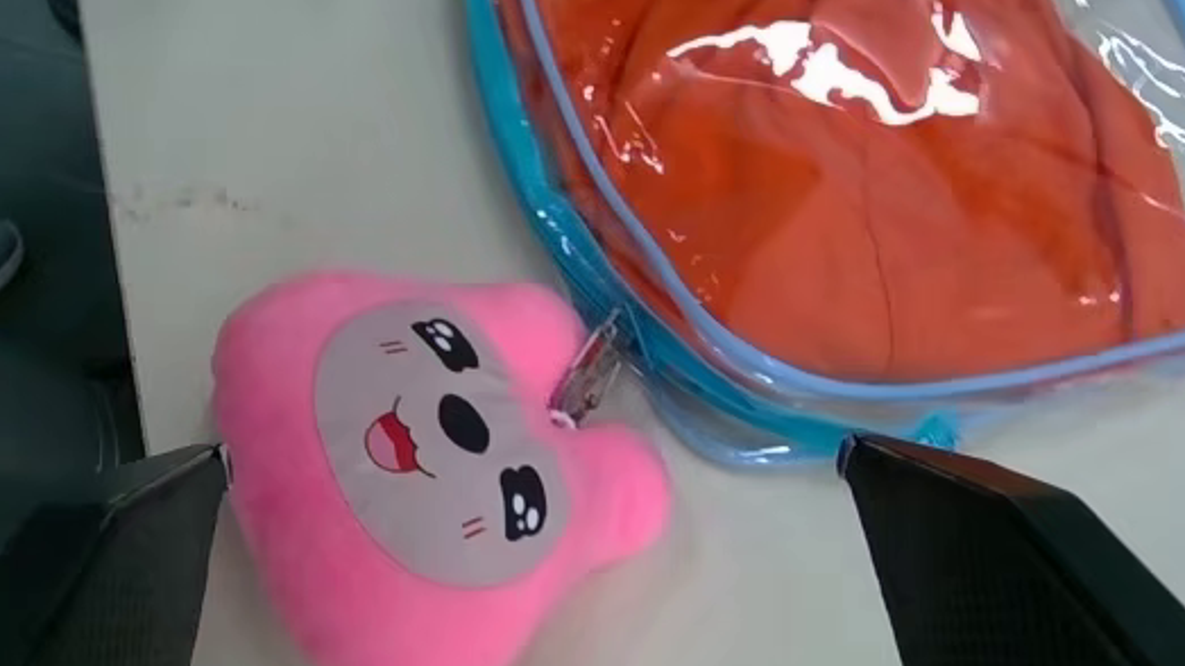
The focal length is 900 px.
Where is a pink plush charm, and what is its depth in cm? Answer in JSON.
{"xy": [418, 510], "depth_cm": 16.4}
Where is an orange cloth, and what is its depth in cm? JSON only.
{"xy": [837, 96], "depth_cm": 25.2}
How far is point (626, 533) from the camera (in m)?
0.20
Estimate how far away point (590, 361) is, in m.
0.21
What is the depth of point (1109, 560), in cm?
6.8
